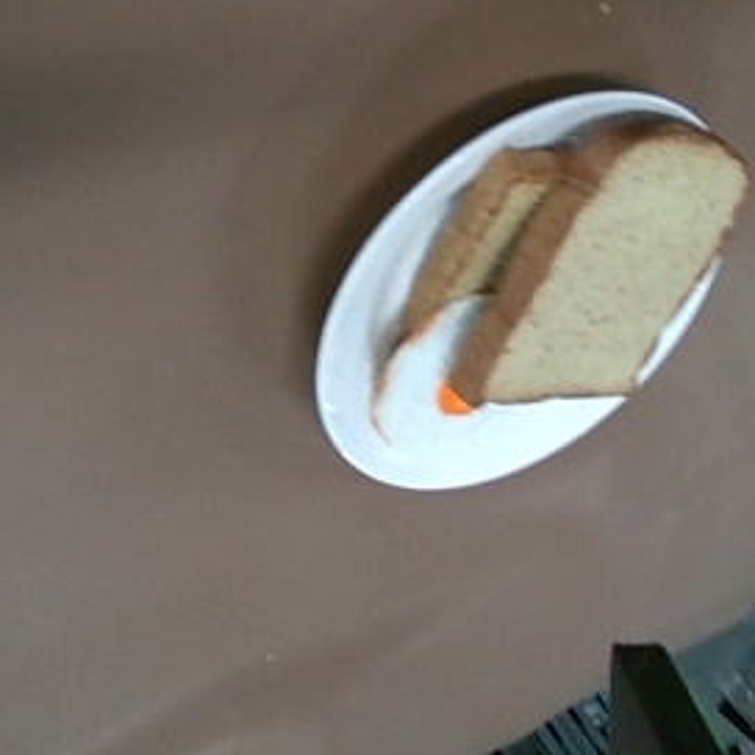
1. How long do you think the bread at <617, 245> is? A rough figure will do. Use a full sentence.
At full length, the bread at <617, 245> measures close to 5 inches.
2. please estimate depth for the bread at <617, 245>
A rough figure will do. Use a full sentence.
In camera coordinates, the bread at <617, 245> has a depth of 17 inches.
3. Distance of the plate at <495, 442> from the lens? A rough figure will do. Use a full sentence.
The z-distance from the camera to the plate at <495, 442> is 21 inches.
